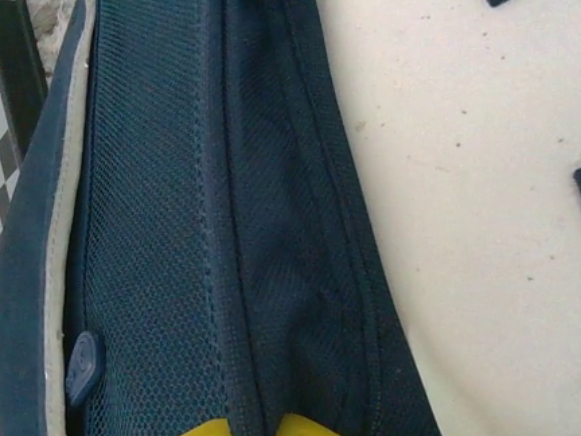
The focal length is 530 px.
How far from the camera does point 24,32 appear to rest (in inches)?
19.93

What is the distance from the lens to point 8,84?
485mm

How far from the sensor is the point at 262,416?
8.6 cm

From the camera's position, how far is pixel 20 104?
1.594 feet

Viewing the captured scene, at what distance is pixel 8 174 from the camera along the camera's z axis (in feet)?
1.632
